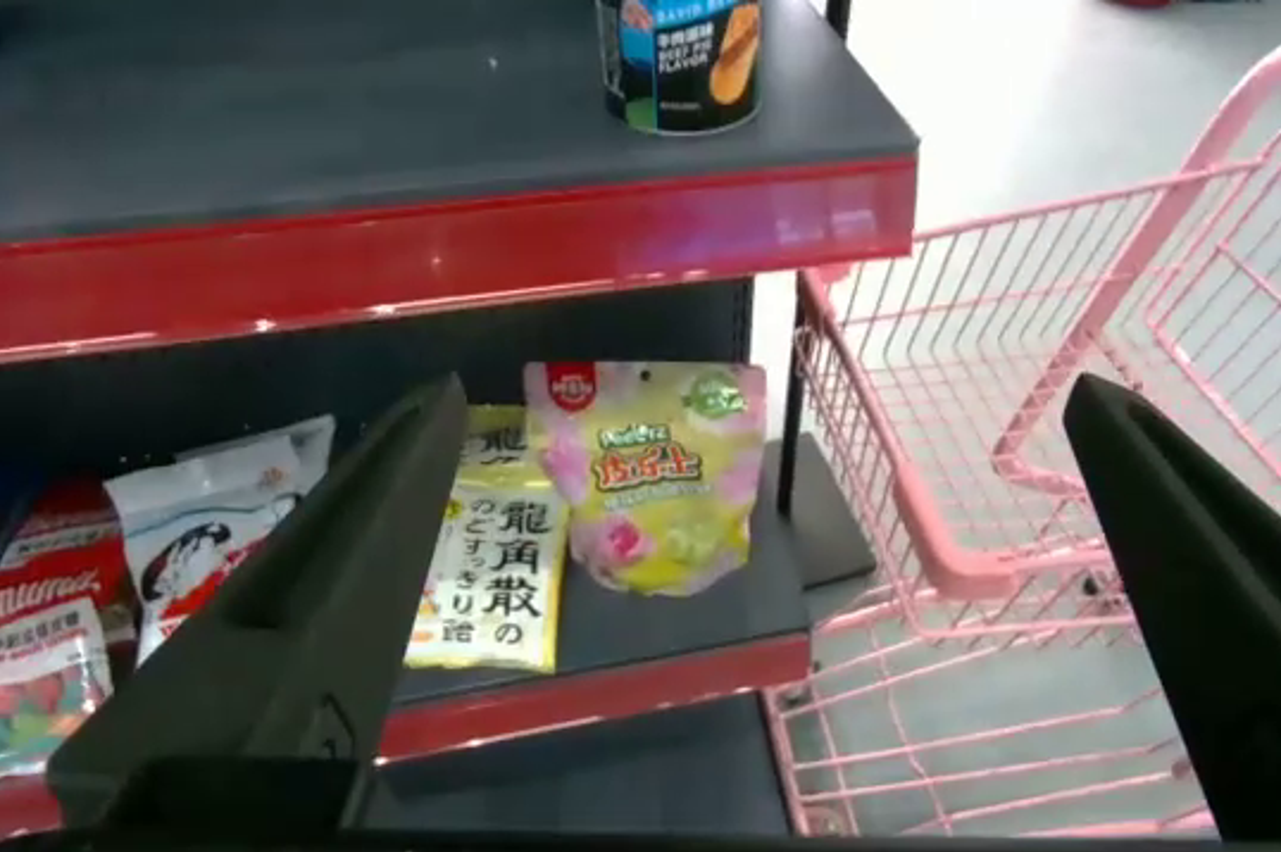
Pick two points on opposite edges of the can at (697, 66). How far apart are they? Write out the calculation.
True span ≈ 5.9 cm
Opposite edges: (603, 66), (755, 66)
Span in pixels = 755 - 603 = 152 px
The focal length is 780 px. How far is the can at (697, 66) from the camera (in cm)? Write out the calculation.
Depth = focal length · true span / span in pixels = 780 · 5.9 / 152 = 30.3 cm
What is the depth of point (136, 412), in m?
0.718
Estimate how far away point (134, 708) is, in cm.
6.9
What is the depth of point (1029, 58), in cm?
274.1
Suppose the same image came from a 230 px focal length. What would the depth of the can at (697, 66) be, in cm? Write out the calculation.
Depth = focal length · true span / span in pixels = 230 · 5.9 / 152 = 8.9 cm
